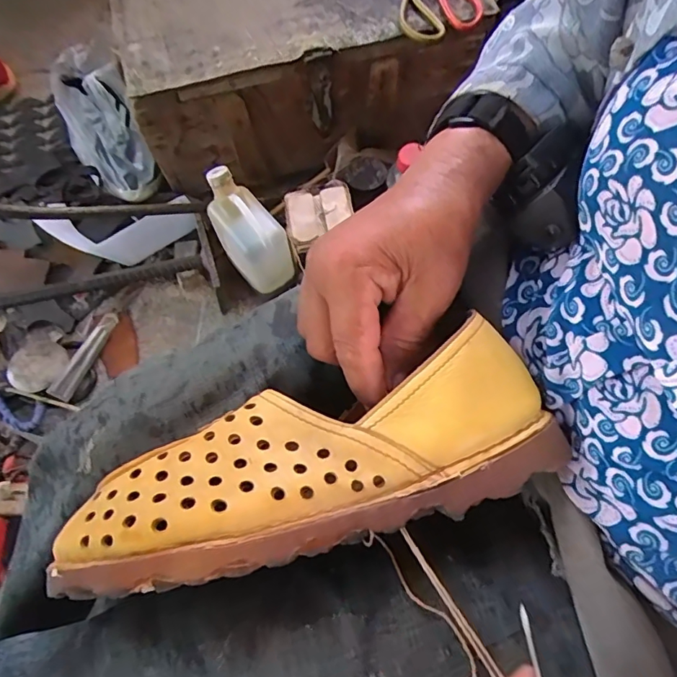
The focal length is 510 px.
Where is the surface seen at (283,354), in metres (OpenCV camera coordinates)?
(-0.030, 0.009, 0.281)

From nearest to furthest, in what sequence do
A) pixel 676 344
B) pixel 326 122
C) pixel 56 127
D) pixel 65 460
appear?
pixel 676 344, pixel 65 460, pixel 326 122, pixel 56 127

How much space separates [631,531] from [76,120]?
0.932 metres

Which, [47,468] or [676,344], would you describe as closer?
[676,344]

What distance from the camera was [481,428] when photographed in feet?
0.738

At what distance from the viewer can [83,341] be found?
749 mm

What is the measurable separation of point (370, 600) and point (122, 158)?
754 millimetres

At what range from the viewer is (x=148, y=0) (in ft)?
2.203

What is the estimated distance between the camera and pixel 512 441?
0.742 feet

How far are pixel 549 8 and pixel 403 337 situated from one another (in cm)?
21.0

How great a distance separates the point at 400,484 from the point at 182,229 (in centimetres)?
66.5

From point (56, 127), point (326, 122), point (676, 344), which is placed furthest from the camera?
point (56, 127)

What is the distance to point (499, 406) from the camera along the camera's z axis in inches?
9.01

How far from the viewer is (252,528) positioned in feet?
0.675

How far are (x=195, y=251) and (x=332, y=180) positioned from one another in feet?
0.811

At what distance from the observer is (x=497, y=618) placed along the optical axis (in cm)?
22.6

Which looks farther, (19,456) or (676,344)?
(19,456)

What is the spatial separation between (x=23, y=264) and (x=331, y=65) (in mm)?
566

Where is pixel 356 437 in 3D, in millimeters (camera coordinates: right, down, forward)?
(8, 45, 229)

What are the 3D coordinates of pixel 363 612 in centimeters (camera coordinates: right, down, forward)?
(1.1, 12.4, 23.0)

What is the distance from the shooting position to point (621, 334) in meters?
0.219

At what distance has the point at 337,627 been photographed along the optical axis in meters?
0.225

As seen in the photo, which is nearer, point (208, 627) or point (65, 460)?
point (208, 627)
